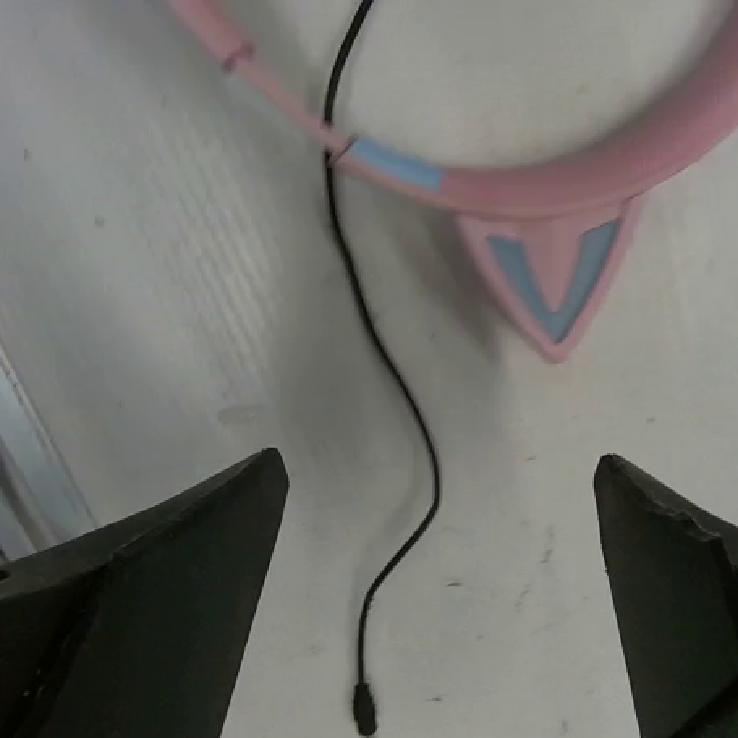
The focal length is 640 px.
- fingertip distance (the pink cat-ear headband): 6.9 cm
